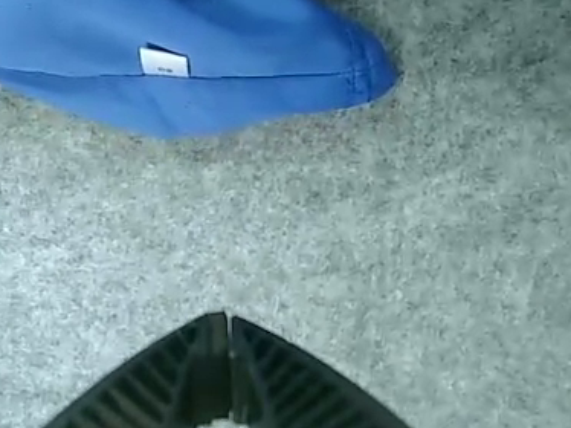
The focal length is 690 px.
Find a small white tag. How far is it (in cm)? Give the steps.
Position in the image: (164, 63)
Edge pixels: (140, 61), (187, 64)
Apparent size = sqrt((187 - 140)^2 + (64 - 61)^2) = 47 px
True size: about 1.4 cm
Distance = focal length * true size / apparent size = 690 * 1.4 / 47 = 20.6 cm
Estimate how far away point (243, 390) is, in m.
0.119
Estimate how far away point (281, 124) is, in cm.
23.6
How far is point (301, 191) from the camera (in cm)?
23.9
